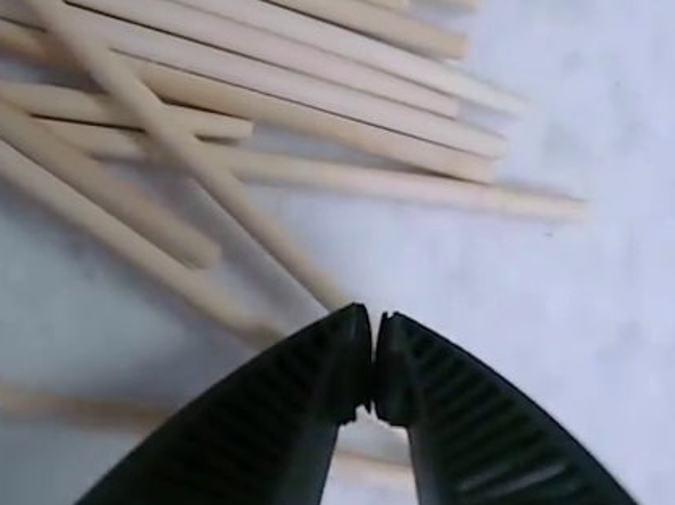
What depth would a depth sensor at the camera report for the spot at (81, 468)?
14 centimeters
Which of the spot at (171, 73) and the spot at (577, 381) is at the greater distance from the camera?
The spot at (577, 381)
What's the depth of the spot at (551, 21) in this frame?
16 centimeters
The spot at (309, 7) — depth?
14 centimeters
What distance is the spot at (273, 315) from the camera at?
14 centimeters
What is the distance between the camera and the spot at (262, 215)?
14 centimeters
